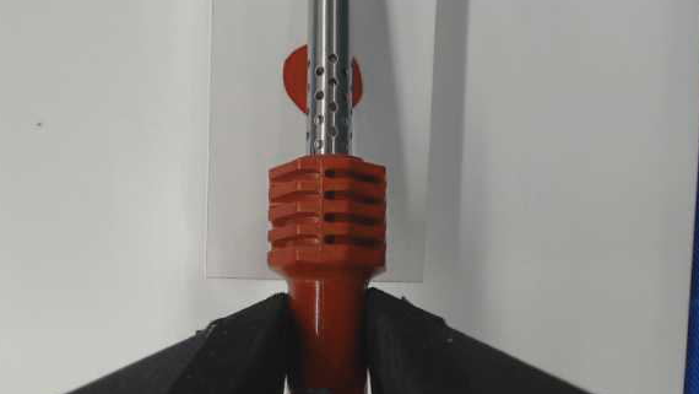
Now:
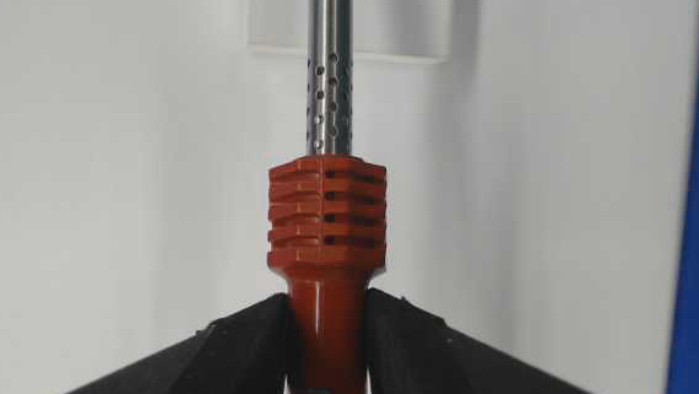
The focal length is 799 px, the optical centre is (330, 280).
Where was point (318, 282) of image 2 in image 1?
moved
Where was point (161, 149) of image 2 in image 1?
hidden
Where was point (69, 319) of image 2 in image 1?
out of view
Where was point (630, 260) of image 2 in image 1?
out of view
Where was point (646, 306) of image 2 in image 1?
out of view
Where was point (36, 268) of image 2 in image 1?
out of view
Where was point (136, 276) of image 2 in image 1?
out of view
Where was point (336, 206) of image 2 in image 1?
moved
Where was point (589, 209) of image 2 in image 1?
out of view
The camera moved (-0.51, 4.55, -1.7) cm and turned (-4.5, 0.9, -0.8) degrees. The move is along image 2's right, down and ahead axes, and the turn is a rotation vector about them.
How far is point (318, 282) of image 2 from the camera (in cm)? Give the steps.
In image 1: it moved, so can't triangulate
Estimated depth ≈ 15.2 cm
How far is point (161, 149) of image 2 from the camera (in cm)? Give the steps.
In image 1: hidden, so can't triangulate
Estimated depth ≈ 22.0 cm
